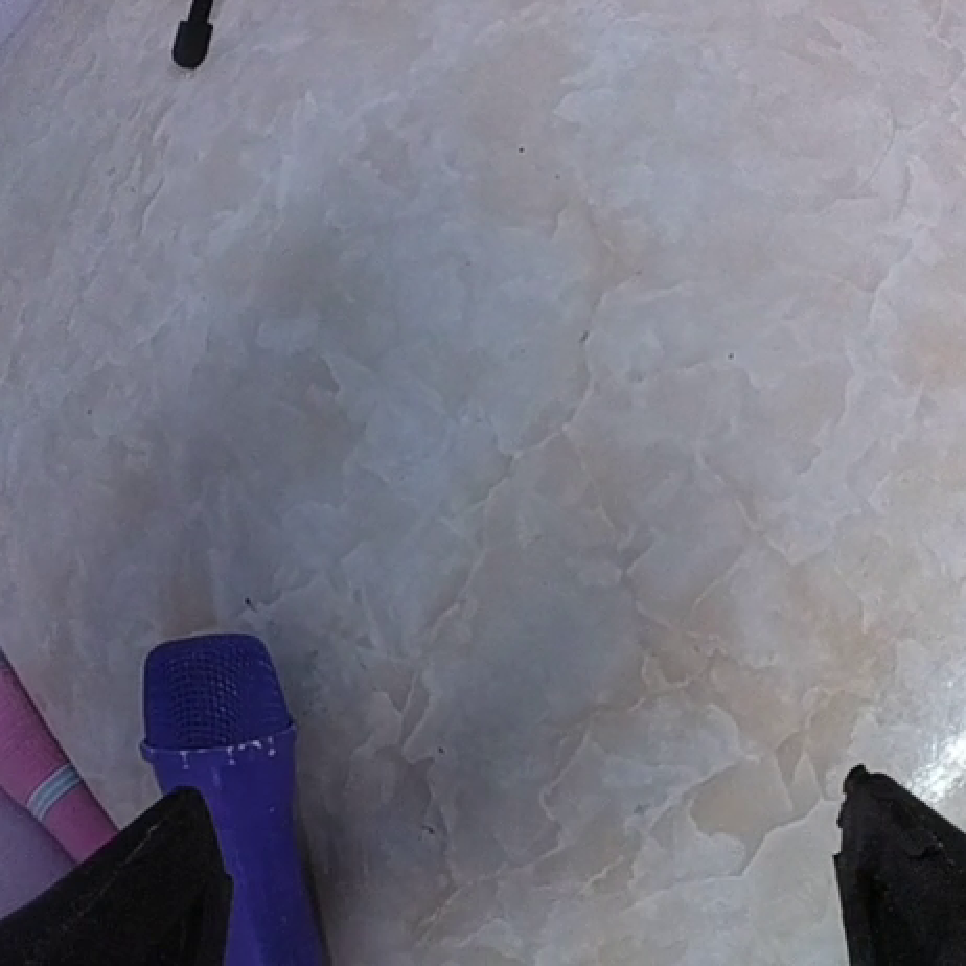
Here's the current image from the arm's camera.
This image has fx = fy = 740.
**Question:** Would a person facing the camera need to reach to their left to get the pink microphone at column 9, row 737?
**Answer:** no

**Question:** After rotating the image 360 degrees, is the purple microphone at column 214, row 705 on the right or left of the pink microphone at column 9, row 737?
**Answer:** right

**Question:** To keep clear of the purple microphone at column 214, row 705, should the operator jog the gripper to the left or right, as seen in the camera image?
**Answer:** right

